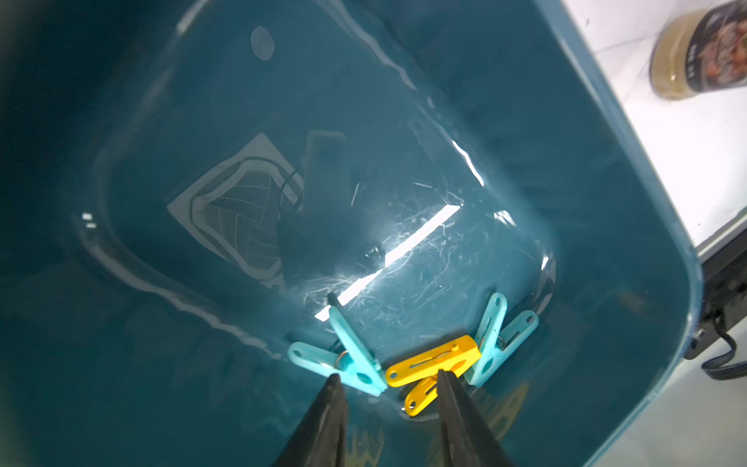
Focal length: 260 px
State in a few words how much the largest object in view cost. Can't tell from the photo
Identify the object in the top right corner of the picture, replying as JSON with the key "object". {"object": "jar"}
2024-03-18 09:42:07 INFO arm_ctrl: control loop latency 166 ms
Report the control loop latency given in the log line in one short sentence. The control loop latency is 166 ms.
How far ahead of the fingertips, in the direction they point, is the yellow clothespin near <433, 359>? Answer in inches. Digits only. 2
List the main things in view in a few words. Teal bin, clothespins, jar, gripper fingers
